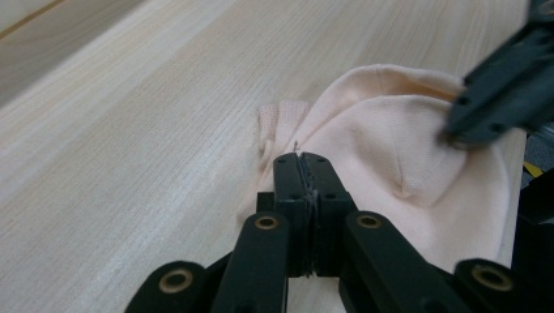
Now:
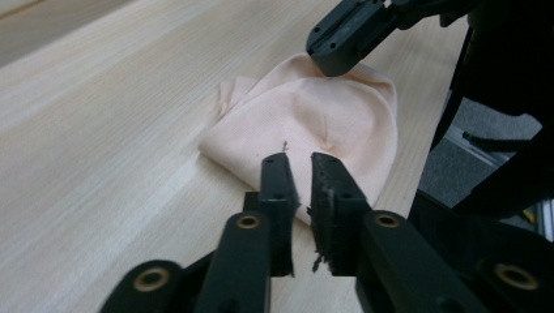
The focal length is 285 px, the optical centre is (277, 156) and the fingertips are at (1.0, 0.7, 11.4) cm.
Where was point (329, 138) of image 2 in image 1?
[407, 185]
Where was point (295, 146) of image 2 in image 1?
[361, 196]
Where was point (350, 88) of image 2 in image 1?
[427, 107]
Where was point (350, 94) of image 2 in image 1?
[429, 118]
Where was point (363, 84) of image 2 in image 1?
[440, 99]
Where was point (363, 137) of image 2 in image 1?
[454, 176]
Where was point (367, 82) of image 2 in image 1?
[443, 96]
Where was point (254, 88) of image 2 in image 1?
[304, 119]
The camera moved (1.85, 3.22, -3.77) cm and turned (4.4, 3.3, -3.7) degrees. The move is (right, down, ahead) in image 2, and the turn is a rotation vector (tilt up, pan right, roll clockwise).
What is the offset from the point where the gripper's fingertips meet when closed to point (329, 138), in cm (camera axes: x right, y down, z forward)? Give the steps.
Same point in image 1: (407, 185)
Lens distortion: small
With the camera's turn undone = (407, 185) rotated by (-4.4, -3.3, 3.7) degrees = (386, 214)
Disparity in y = 214 - 138 = 76 px
Pixels from centre = 214 - 156 = 58 px
Depth = (focal length · move down - pixels from centre · move ahead) / disparity = (285 · 3.22 - 58 · (-3.77)) / 76 = (917.7 - (-218.66)) / 76 = 1136.36 / 76 = 15.0 cm
Right of the camera = (x - centre x) · depth / focal length = (329 - 277) · 15.0 / 285 = 2.7 cm
Down from the camera = (y - centre y) · depth / focal length = (138 - 156) · 15.0 / 285 = -0.9 cm
Offset = (right, down, depth) - fingertips = (2.7, -0.9, 15.0) - (1.0, 0.7, 11.4) = (1.7, -1.6, 3.6) cm
Between the fingers? no
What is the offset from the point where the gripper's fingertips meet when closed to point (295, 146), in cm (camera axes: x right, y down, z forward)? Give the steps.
Same point in image 1: (361, 196)
Lens distortion: small
With the camera's turn undone = (361, 196) rotated by (-4.4, -3.3, 3.7) degrees = (341, 223)
Disparity in y = 223 - 146 = 77 px
Pixels from centre = 223 - 156 = 67 px
Depth = (focal length · move down - pixels from centre · move ahead) / disparity = (285 · 3.22 - 67 · (-3.77)) / 77 = (917.7 - (-252.59)) / 77 = 1170.29 / 77 = 15.2 cm
Right of the camera = (x - centre x) · depth / focal length = (295 - 277) · 15.2 / 285 = 1.0 cm
Down from the camera = (y - centre y) · depth / focal length = (146 - 156) · 15.2 / 285 = -0.5 cm
Offset = (right, down, depth) - fingertips = (1.0, -0.5, 15.2) - (1.0, 0.7, 11.4) = (0.0, -1.2, 3.8) cm
Between the fingers? no
